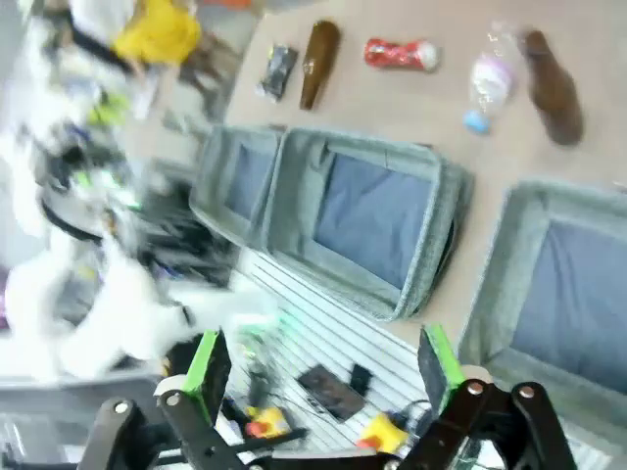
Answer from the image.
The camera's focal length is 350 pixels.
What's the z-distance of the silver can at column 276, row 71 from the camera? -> Estimated at 74.6 centimetres.
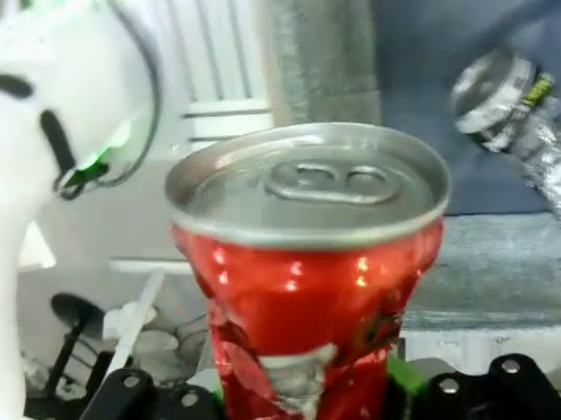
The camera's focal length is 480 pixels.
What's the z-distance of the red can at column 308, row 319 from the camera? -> Estimated at 8.6 centimetres.
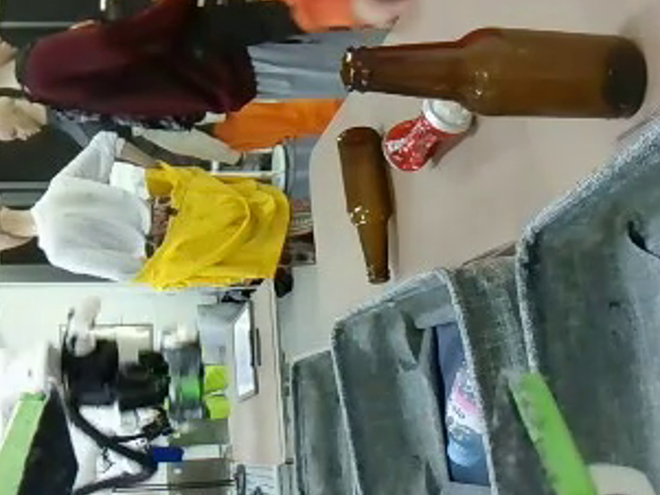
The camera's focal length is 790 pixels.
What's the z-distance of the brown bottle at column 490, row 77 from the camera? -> Estimated at 44.6 centimetres.
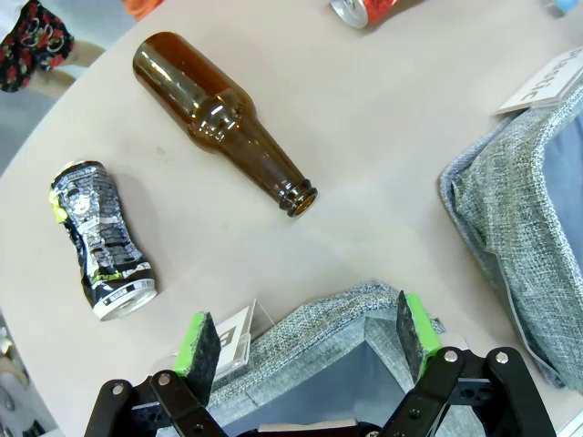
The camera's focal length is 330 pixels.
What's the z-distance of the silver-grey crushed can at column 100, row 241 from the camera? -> Estimated at 22.5 centimetres.
